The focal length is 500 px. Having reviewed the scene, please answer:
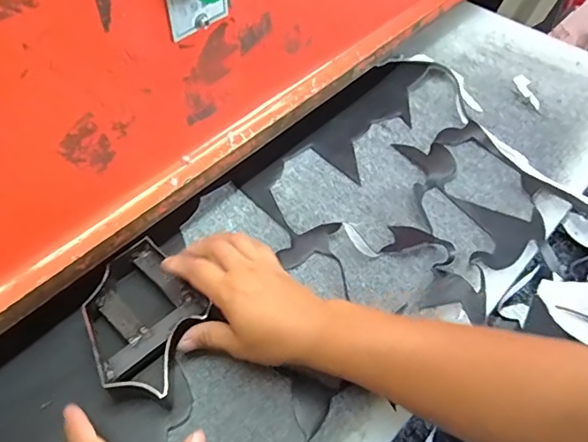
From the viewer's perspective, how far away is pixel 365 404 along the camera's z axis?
0.420m

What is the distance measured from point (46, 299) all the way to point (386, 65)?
542 millimetres

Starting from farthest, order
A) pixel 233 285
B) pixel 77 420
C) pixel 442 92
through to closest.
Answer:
pixel 442 92
pixel 233 285
pixel 77 420

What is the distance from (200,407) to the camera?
41.6 centimetres

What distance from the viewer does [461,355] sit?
0.342 m

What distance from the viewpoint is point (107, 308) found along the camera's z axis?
0.446 m

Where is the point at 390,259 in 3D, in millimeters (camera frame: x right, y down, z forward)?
(100, 40, 517)

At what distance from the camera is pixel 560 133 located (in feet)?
2.131

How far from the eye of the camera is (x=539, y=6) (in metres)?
0.945

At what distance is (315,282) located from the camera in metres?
0.496

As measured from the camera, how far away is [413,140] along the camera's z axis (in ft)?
2.070

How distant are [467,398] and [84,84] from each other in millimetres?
350

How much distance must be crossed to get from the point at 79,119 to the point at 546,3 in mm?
921

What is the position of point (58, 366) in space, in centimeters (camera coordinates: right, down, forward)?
(-20.3, 12.5, 42.9)

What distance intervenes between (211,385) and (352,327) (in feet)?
0.456

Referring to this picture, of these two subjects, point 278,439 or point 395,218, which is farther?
point 395,218

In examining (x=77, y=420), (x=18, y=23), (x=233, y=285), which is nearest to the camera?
(x=18, y=23)

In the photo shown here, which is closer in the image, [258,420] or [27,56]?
[27,56]

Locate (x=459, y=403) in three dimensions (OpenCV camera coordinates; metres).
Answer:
(0.113, 0.125, 0.341)

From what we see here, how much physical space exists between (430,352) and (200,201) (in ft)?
1.012

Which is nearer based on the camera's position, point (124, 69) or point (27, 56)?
point (27, 56)

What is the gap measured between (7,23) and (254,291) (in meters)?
0.246

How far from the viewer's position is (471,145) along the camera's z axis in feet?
2.048
